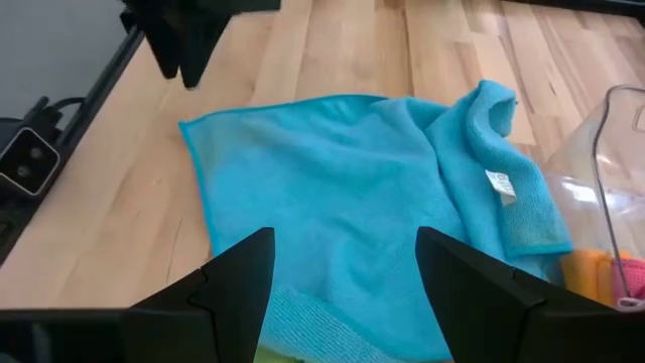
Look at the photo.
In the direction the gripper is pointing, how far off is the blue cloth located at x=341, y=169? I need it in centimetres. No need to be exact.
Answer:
18 centimetres
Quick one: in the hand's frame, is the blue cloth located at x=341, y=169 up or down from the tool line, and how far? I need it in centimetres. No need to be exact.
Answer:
down 4 centimetres
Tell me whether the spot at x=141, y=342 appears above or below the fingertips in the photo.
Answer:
below
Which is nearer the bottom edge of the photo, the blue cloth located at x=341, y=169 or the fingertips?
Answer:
the fingertips
